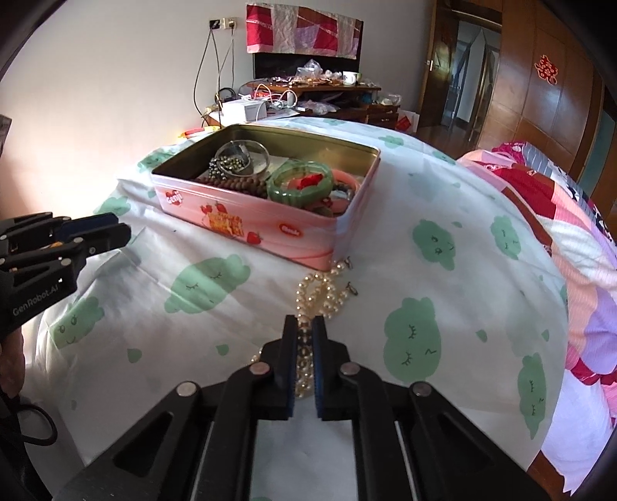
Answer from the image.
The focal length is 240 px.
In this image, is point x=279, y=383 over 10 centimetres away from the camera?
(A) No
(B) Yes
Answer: A
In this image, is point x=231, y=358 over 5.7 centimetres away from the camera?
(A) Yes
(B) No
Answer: A
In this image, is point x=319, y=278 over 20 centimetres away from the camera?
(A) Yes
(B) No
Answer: B
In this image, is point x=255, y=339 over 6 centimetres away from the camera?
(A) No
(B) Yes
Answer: B
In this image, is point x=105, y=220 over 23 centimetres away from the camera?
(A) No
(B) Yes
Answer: A
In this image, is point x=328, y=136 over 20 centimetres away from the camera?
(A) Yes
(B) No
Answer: A
